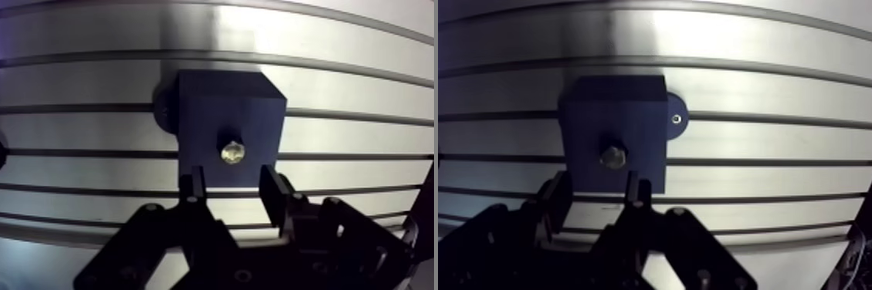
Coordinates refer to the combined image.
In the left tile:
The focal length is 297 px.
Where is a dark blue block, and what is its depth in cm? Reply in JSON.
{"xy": [229, 127], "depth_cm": 19.9}
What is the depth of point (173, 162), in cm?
29.9
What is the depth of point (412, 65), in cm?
24.0
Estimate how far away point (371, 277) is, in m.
0.084
